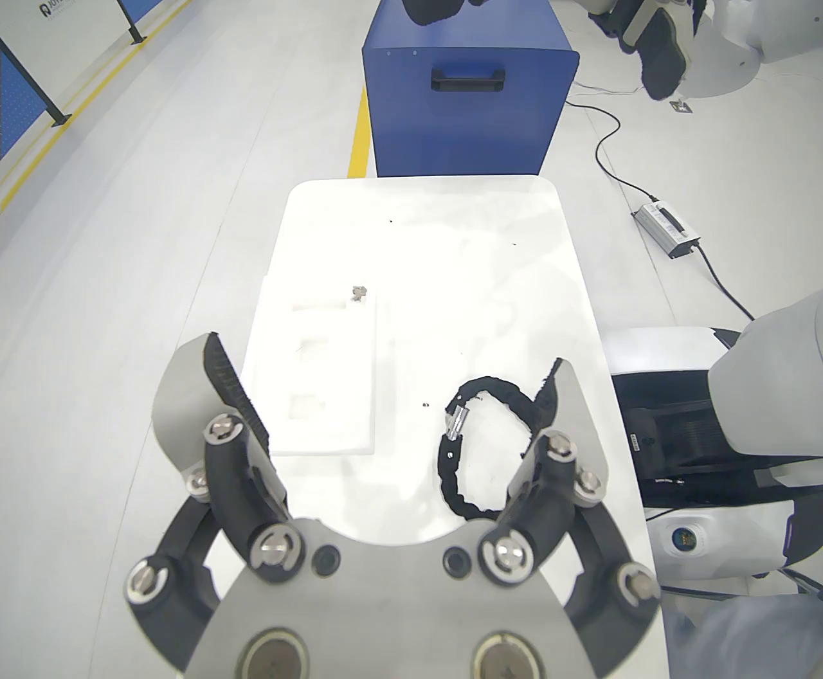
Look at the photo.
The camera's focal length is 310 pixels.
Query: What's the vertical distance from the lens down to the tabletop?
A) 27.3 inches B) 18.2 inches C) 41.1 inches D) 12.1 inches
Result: B) 18.2 inches
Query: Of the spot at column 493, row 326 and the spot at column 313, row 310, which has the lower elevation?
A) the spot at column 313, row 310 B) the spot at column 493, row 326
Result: B) the spot at column 493, row 326
